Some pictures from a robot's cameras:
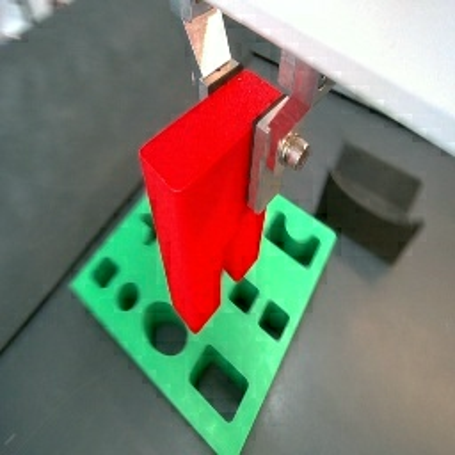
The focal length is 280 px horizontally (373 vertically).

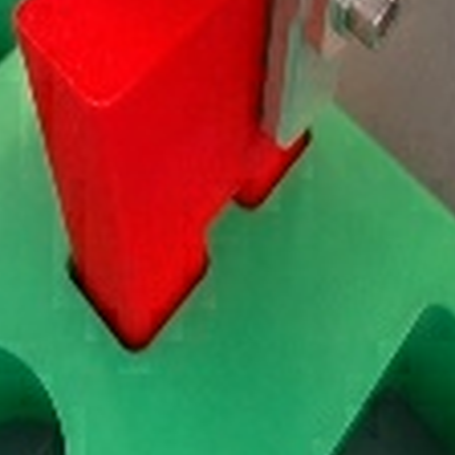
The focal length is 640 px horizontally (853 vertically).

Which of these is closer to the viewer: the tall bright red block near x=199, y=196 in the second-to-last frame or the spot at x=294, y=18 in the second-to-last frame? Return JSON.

{"value": "spot at x=294, y=18 in the second-to-last frame"}

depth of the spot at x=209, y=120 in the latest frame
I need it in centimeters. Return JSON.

{"value_cm": 12.3}

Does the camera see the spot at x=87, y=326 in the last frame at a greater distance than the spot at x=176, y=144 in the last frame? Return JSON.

{"value": true}

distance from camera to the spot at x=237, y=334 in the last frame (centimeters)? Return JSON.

{"value_cm": 14.7}

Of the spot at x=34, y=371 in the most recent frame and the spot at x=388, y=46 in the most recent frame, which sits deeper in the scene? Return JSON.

{"value": "spot at x=388, y=46 in the most recent frame"}

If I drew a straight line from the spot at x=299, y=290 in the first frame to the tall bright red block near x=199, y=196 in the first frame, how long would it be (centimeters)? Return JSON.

{"value_cm": 22.8}

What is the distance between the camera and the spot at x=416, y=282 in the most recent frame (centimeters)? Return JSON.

{"value_cm": 15.3}

